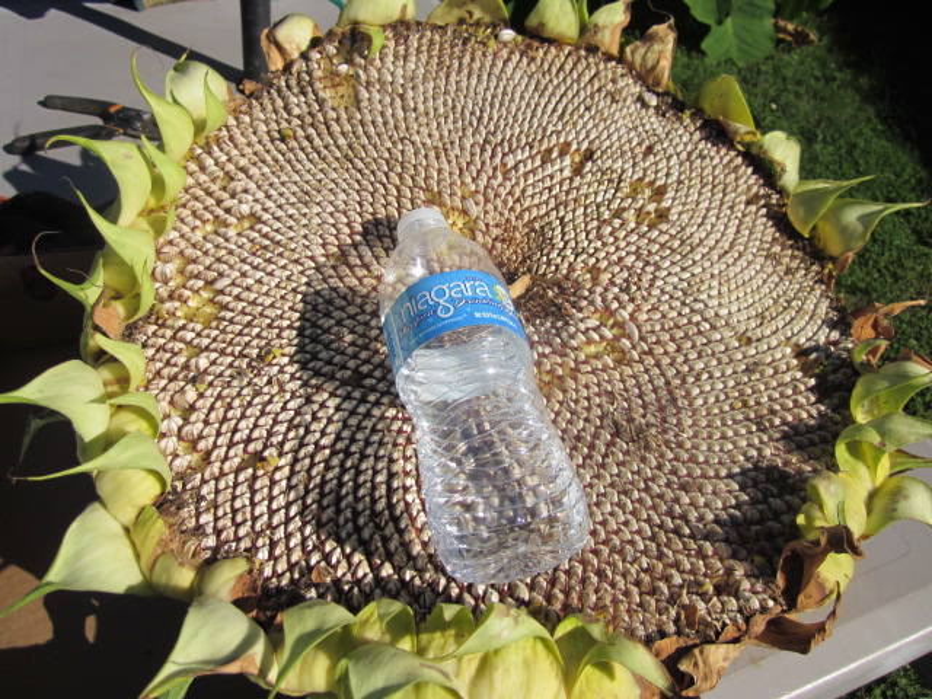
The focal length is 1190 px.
Straight-line distance, the plastic water bottle @ 476,409 to the yellow-green leaf @ 124,459: 0.201 m.
Looking through the camera, the yellow-green leaf @ 124,459 is about 0.553 m away.
Measured from the camera, the plastic water bottle @ 476,409 is 0.666 m away.
From the bottle label @ 446,310 to point 318,517 it is 0.118 m.
The camera is separated from the bottle label @ 446,310 by 0.582 m.
The photo places point 573,452 at a depth of 0.605 m.
The photo places point 405,536 at a depth of 0.572 m.
Taking depth into account, point 779,353 and point 573,452 are 0.143 m apart.
